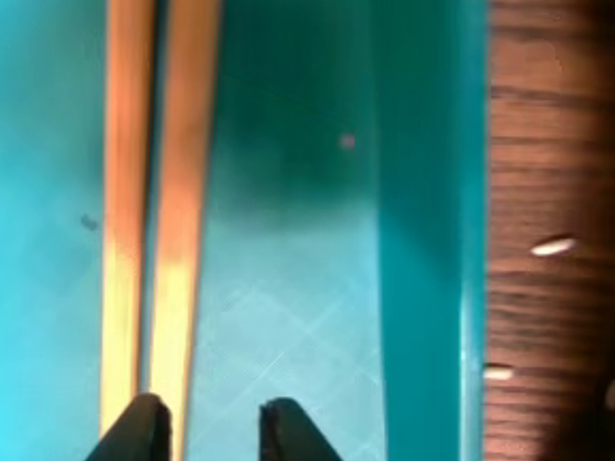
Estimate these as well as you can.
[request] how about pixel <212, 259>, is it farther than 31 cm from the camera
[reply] nope
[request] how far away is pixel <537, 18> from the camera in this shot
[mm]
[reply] 114 mm
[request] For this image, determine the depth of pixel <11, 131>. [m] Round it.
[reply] 0.12 m
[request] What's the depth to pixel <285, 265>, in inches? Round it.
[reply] 5 in
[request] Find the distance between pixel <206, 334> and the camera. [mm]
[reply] 131 mm
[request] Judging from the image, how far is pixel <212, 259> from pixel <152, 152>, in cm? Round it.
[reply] 2 cm
